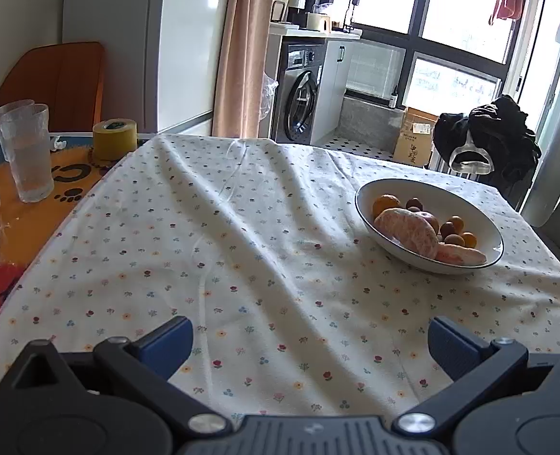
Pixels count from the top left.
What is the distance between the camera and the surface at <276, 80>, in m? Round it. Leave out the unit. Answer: 1.73
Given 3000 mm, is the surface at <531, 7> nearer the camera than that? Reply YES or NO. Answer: YES.
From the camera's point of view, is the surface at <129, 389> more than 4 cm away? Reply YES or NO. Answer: YES.
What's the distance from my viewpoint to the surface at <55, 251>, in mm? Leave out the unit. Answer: 342
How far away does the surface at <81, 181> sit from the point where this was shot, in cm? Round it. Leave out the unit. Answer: 49
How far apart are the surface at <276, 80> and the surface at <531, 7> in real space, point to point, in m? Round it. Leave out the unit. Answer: 1.79
